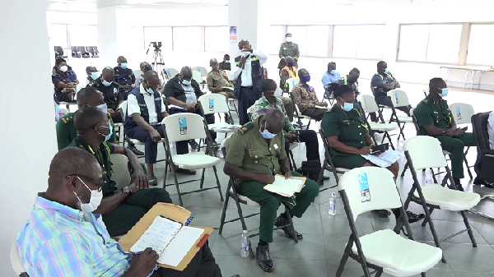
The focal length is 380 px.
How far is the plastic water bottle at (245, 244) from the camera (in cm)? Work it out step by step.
Endpoints: (244, 230), (244, 258)
Actual size ≈ 22.1 cm
Size in the image = 258 − 230 = 28 px
Depth = focal length × actual size / size in the image = 380 × 22.1 / 28 = 299.9 cm
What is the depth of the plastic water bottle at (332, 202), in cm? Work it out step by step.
Endpoints: (332, 192), (332, 215)
Actual size ≈ 23.1 cm
Size in the image = 215 − 192 = 23 px
Depth = focal length × actual size / size in the image = 380 × 23.1 / 23 = 381.7 cm
